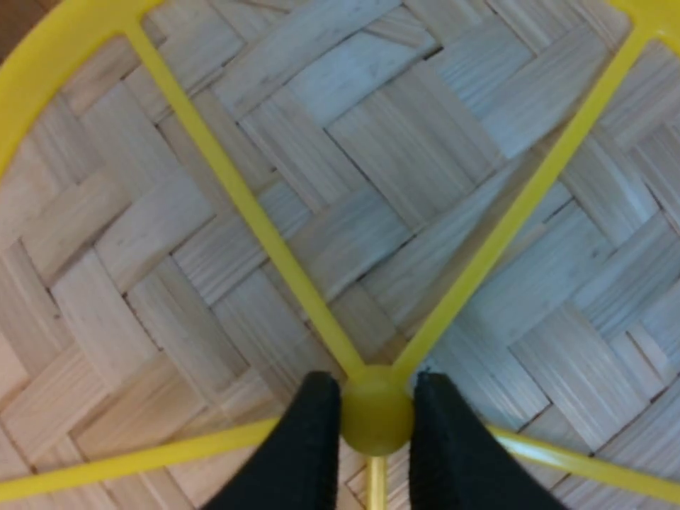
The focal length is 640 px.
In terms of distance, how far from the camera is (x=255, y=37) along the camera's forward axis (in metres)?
0.13

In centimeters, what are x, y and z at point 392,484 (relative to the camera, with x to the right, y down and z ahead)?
(1.0, 4.2, 11.8)

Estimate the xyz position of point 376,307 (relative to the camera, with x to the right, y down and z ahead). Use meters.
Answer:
(0.007, 0.010, 0.122)

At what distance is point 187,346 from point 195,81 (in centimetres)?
5.2

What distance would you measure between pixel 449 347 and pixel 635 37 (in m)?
0.07

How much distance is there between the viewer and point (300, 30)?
12.7 centimetres

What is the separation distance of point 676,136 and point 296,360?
0.281 feet

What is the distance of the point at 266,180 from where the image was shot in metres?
0.13

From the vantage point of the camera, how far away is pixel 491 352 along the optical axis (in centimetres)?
12.0

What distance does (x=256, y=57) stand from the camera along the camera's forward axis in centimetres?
12.7

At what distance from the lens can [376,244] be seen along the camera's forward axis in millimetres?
124

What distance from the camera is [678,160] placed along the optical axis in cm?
12.3

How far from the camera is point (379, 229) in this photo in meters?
0.12

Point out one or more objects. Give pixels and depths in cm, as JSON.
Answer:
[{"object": "lid", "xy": [402, 177], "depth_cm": 12.4}]

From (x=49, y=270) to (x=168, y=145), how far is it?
34 mm
